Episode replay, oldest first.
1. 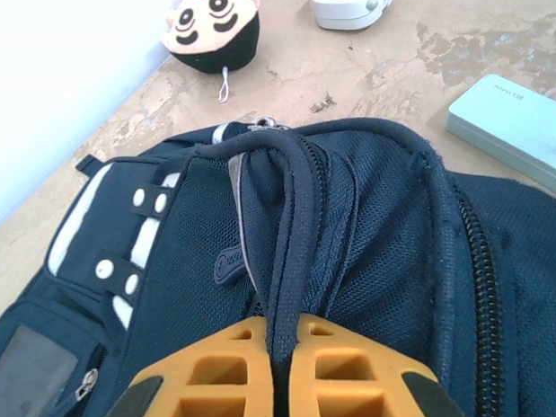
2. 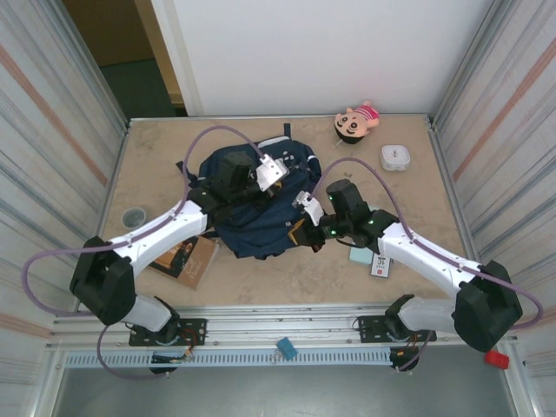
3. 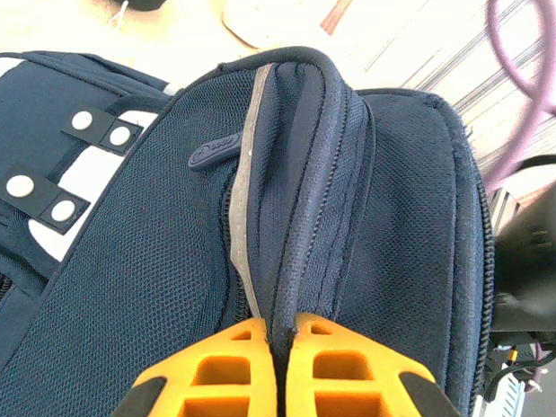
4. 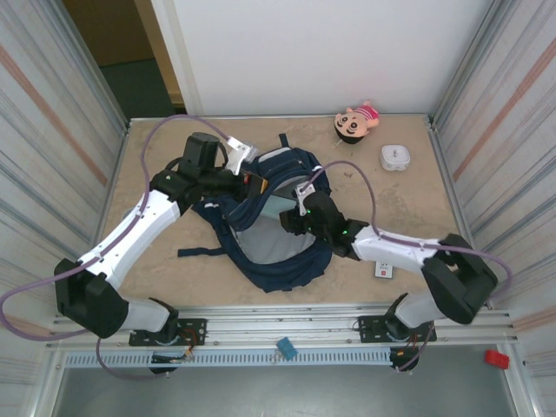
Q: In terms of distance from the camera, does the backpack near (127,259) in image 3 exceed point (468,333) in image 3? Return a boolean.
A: True
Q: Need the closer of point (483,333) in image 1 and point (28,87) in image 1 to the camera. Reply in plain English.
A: In the depth comparison of point (483,333) in image 1 and point (28,87) in image 1, the closer one is point (483,333) in image 1.
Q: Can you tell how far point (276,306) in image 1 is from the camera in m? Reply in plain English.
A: The distance between the lens and point (276,306) in image 1 is 0.076 m.
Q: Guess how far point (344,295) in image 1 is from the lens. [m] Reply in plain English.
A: The distance from the camera to point (344,295) in image 1 comes out to 0.103 m.
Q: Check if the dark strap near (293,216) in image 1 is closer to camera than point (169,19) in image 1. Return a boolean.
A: True
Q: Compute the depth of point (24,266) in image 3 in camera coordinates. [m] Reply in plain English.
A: The range from the camera to point (24,266) in image 3 is 0.235 m.
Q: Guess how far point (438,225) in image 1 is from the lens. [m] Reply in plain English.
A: The depth at point (438,225) in image 1 is 0.099 m.
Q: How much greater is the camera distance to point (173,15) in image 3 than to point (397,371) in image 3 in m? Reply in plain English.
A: Relative to the camera, point (173,15) in image 3 is deeper than point (397,371) in image 3 by 0.422 m.
